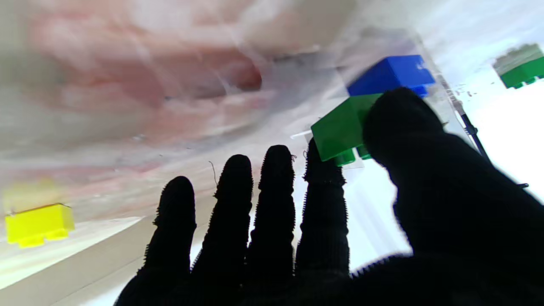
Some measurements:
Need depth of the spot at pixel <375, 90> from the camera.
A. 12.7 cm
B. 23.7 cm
A. 12.7 cm
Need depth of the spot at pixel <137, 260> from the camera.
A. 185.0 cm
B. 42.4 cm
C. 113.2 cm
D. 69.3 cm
B. 42.4 cm
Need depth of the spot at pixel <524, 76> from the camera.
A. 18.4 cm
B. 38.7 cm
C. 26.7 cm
C. 26.7 cm
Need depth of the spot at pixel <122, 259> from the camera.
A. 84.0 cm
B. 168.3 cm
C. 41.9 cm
C. 41.9 cm
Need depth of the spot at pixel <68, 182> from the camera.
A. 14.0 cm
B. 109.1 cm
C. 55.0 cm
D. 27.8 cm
A. 14.0 cm
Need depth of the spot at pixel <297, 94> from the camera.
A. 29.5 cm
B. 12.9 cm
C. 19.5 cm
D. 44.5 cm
B. 12.9 cm
